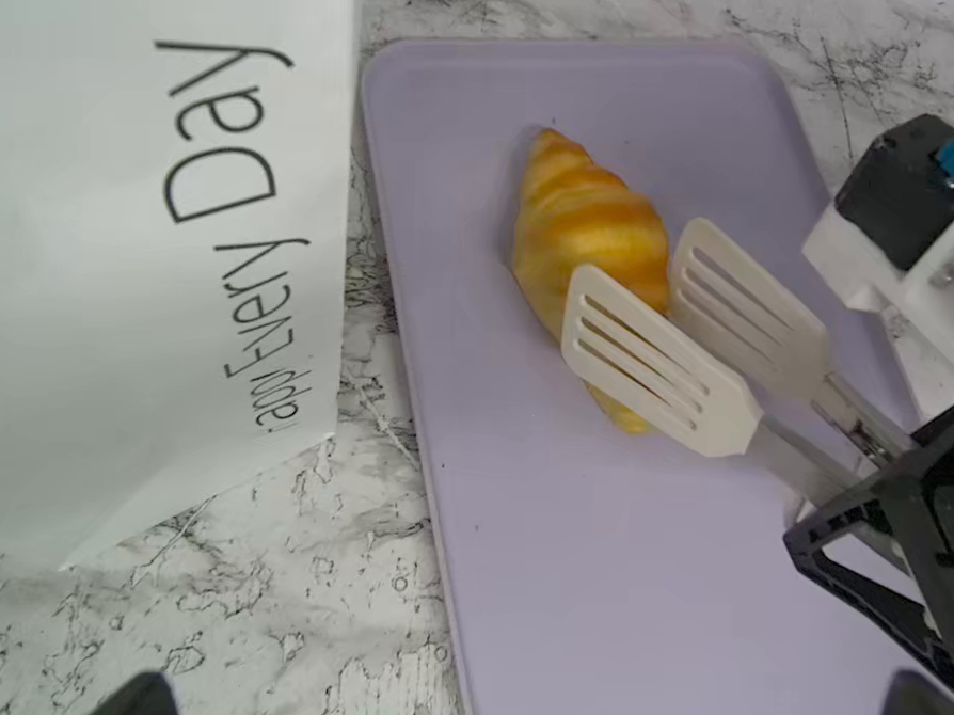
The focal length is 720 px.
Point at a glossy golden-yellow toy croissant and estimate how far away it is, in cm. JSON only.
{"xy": [581, 219], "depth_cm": 31.6}
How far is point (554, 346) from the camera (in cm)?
35.3
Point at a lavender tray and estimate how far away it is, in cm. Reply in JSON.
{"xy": [673, 681], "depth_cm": 31.0}
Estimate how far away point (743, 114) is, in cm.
44.7
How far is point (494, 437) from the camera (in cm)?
32.9
